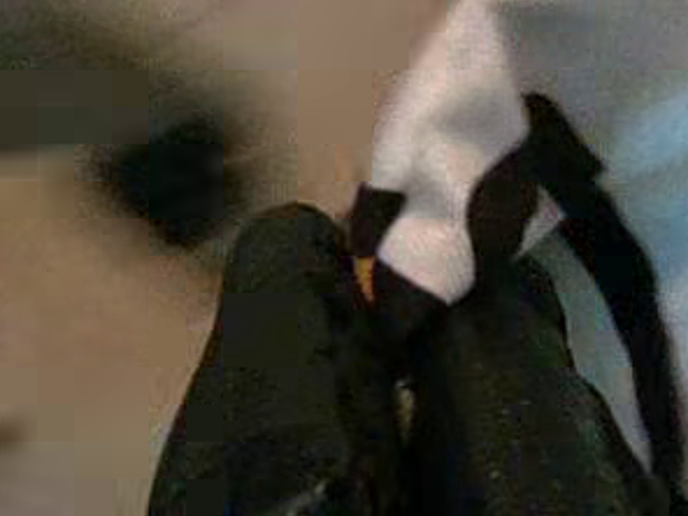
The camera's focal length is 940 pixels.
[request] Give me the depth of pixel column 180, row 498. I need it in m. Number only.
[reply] 0.063
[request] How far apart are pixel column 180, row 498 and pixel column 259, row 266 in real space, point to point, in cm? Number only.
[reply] 2.6
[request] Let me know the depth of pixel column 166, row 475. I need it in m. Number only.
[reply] 0.068
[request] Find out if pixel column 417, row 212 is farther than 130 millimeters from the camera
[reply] No.
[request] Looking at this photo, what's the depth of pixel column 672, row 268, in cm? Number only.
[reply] 9.5
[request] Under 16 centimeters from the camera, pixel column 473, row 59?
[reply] Yes.
